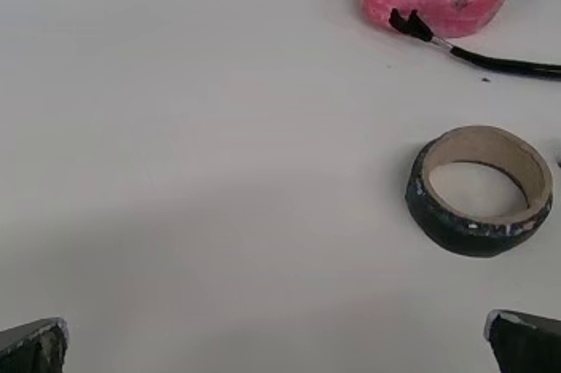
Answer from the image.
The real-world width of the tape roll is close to 3.8 centimetres.
